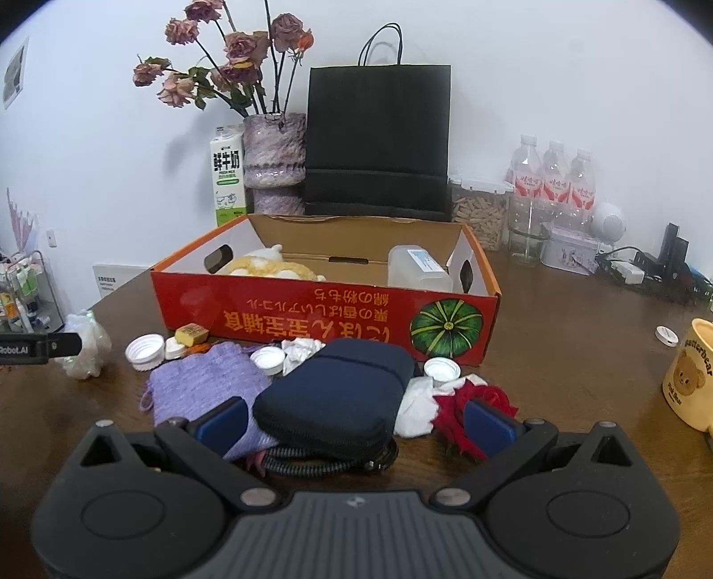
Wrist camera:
**Question:** What's the z-distance of the spot at pixel [287, 461] from the camera? Round it.
**Answer:** Approx. 7 inches.

**Question:** What is the depth value of the spot at pixel [137, 225]? Round it.
**Answer:** Approx. 34 inches.

**Question:** Can you tell if the spot at pixel [514, 296] is more than 7.6 inches away from the camera? Answer yes or no.
**Answer:** Yes.

**Question:** Q: distance between the spot at pixel [93, 224] and the spot at pixel [514, 296]? Round it.
**Answer:** Approx. 53 inches.

